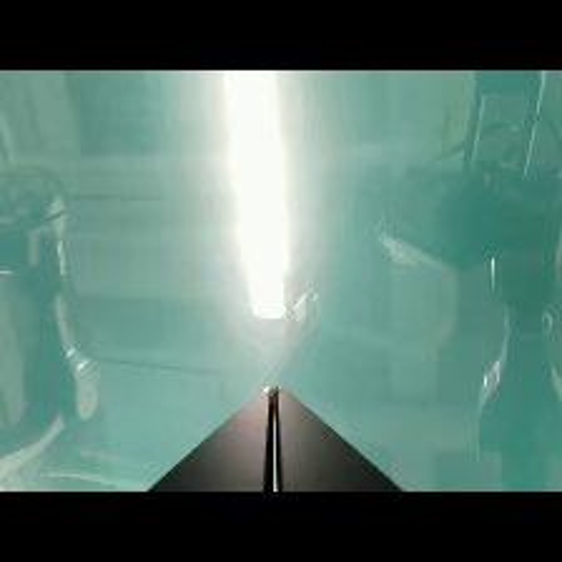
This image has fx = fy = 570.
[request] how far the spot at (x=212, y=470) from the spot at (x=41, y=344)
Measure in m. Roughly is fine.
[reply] 0.24 m
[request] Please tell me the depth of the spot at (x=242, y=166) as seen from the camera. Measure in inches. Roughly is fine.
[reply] 10 in
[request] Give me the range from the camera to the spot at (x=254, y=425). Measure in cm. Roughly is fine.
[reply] 16 cm
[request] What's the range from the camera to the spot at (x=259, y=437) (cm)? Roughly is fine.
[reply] 16 cm
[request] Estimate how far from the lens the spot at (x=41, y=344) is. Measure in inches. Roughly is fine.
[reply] 14 in
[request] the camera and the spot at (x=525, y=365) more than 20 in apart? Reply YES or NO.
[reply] NO
